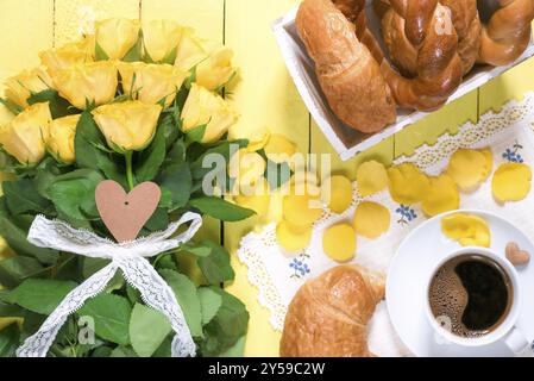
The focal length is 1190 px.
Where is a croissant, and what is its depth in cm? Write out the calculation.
Pixel: (332, 314)
Edges: (283, 356), (378, 274)
Size in pixels = sqrt((378 - 283)^2 + (356 - 274)^2) = 125 px
Real size: about 11.8 cm
Depth = focal length * real size / size in pixels = 1190 * 11.8 / 125 = 112.3 cm
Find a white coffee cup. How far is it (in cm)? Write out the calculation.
Pixel: (508, 322)
Edges: (456, 250), (515, 354)
Size in pixels = sqrt((515 - 456)^2 + (354 - 250)^2) = 120 px
Real size: about 10.9 cm
Depth = focal length * real size / size in pixels = 1190 * 10.9 / 120 = 108.1 cm
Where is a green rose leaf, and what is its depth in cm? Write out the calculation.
Pixel: (95, 150)
Edges: (77, 123), (124, 186)
Size in pixels = sqrt((124 - 77)^2 + (186 - 123)^2) = 79 px
Real size: about 7.0 cm
Depth = focal length * real size / size in pixels = 1190 * 7.0 / 79 = 105.4 cm
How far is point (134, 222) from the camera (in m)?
1.084
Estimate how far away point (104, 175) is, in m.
1.087
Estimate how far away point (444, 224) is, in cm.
113.3
